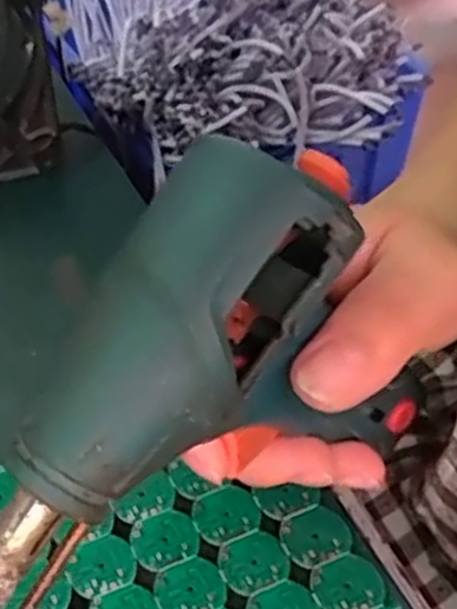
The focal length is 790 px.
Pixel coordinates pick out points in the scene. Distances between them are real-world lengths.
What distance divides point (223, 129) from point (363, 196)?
0.314 m

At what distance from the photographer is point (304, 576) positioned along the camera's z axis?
239 mm

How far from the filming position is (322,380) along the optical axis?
188 mm

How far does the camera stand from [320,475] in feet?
0.755

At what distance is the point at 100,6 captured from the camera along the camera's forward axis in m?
1.236

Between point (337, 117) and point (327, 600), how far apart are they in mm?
690

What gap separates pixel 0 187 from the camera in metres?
0.371

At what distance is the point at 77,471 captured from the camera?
15.7 centimetres

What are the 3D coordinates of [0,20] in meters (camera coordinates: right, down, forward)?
(-0.100, -0.123, 0.351)

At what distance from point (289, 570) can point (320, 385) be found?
0.082 metres

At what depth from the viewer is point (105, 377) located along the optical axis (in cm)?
15.9

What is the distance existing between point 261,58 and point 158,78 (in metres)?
0.104

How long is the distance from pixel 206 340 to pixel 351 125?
2.367ft

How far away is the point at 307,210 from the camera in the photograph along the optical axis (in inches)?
6.40

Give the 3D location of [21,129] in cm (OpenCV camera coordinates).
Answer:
(-9.4, -7.8, 35.9)

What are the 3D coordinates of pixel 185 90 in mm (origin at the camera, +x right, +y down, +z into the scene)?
(-48, -218, 854)

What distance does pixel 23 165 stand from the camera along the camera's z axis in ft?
1.209
